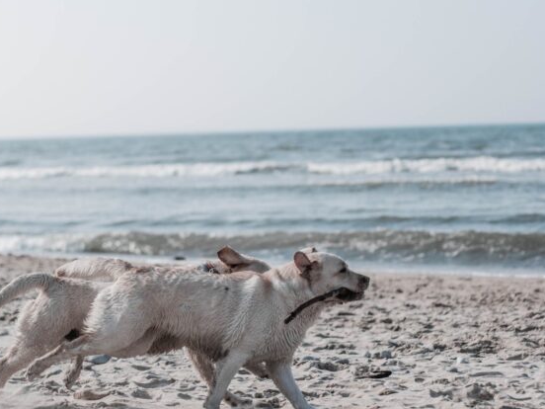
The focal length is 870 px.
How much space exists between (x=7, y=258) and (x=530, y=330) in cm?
1154

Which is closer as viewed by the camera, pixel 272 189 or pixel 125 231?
pixel 125 231

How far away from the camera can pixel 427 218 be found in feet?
68.6

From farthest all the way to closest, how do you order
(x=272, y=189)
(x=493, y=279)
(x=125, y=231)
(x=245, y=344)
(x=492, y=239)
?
(x=272, y=189), (x=125, y=231), (x=492, y=239), (x=493, y=279), (x=245, y=344)

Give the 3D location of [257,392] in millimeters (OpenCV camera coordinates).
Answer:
(-126, 1566, 7225)

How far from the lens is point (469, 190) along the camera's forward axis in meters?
26.6

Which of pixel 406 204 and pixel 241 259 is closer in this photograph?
pixel 241 259

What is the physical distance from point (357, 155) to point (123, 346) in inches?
1643

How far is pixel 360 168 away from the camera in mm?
38555

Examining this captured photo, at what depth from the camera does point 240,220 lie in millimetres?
22946

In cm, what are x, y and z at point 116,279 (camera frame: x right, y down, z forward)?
(-118, 57, 667)

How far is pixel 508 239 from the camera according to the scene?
56.6 ft

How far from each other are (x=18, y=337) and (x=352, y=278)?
256 cm

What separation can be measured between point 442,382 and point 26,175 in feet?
129

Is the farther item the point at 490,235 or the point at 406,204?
the point at 406,204

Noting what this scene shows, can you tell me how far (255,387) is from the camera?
7425 mm

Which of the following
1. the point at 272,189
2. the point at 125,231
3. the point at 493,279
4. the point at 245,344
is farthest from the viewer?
the point at 272,189

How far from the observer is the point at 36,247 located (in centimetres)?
2081

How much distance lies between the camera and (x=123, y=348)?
21.1 ft

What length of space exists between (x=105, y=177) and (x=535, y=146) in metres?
22.9

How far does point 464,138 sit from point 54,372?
55936mm

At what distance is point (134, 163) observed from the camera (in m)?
49.5

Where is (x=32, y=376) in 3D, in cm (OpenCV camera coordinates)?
(-177, 127, 647)
